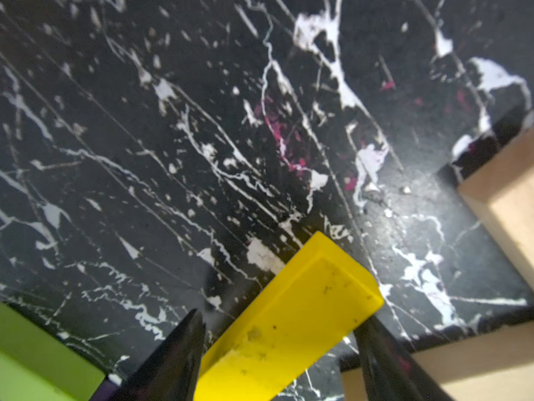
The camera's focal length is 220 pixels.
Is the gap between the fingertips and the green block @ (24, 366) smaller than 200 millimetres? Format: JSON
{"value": true}
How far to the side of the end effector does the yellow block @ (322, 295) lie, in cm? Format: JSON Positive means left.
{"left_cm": -1.3}
